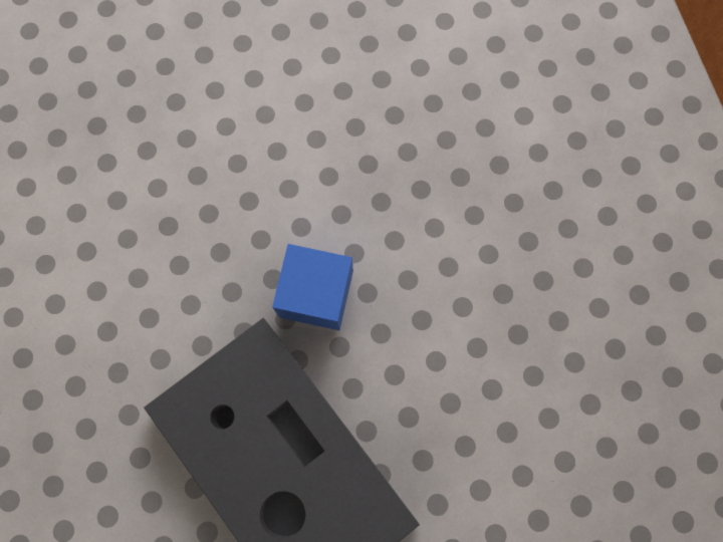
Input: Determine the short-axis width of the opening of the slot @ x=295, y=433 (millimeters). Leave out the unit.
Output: 14
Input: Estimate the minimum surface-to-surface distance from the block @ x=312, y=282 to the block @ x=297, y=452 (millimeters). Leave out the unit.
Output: 7
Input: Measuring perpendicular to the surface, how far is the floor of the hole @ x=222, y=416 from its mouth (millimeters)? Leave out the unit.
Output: 20
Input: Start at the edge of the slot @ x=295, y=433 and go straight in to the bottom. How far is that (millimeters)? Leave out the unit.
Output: 12
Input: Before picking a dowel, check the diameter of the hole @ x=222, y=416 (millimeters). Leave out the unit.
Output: 13
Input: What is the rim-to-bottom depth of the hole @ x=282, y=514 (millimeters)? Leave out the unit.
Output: 13
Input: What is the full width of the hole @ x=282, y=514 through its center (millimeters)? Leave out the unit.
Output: 24
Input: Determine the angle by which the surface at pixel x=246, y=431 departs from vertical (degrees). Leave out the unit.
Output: 90
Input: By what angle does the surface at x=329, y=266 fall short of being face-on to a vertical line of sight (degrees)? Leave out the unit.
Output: 0
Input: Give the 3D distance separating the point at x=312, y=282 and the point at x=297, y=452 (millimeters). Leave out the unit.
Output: 91
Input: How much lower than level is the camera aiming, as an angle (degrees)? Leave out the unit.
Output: 78
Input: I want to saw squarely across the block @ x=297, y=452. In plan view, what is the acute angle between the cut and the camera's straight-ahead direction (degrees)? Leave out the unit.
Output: 52
